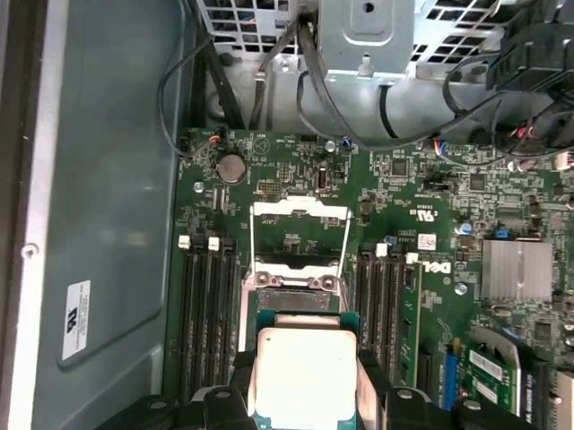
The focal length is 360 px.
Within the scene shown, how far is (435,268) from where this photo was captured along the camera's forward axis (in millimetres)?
258

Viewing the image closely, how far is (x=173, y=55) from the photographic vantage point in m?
0.244

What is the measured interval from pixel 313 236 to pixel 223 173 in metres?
0.079

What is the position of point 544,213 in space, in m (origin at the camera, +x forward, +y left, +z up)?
(0.259, -0.191, 0.004)

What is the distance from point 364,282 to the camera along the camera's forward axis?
254 mm

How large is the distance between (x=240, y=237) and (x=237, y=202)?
26 mm

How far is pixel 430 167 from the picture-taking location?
0.261 metres

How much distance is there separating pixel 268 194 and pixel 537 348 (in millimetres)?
224

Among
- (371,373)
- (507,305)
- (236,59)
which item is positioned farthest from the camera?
(236,59)

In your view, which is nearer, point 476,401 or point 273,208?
point 476,401

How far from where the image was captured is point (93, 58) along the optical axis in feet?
0.493

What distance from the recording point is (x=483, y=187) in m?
0.260

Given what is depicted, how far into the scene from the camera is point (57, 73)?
0.375ft

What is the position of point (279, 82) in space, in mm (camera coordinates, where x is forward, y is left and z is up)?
(278, 5, 107)

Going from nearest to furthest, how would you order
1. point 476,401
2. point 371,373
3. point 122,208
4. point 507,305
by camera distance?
1. point 476,401
2. point 371,373
3. point 122,208
4. point 507,305

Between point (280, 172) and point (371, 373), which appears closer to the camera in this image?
point (371, 373)

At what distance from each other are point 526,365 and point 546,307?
0.092 metres

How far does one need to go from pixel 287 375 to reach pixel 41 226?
4.21 inches

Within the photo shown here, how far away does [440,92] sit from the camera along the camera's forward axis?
0.279m

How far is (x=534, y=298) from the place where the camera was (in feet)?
0.803

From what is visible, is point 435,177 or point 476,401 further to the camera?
point 435,177

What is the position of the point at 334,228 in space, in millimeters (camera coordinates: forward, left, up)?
(259, -35, -7)

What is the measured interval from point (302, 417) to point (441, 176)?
0.193 metres
